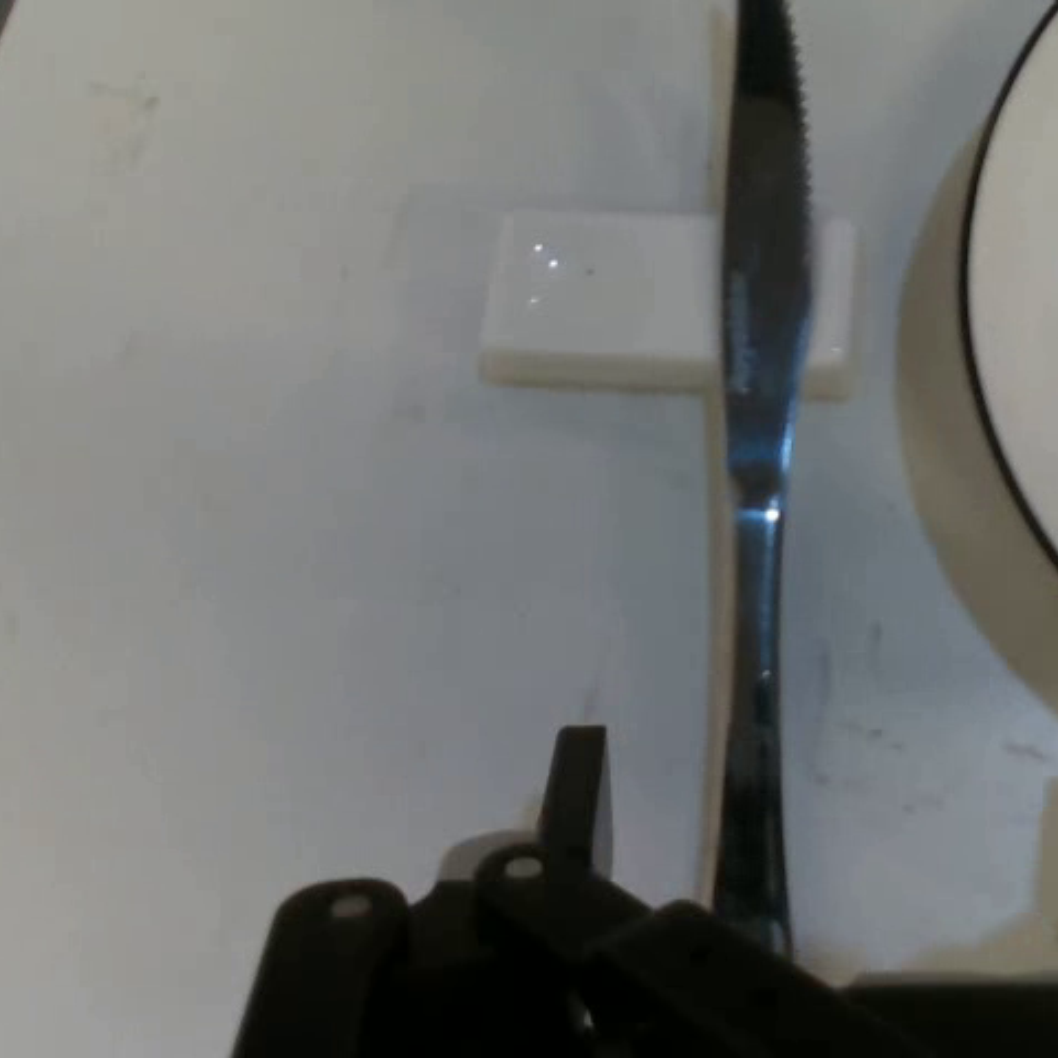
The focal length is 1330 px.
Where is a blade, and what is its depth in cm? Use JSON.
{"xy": [770, 170], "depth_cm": 27.8}
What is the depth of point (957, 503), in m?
0.260
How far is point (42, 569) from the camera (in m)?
0.283
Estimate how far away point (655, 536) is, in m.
0.267
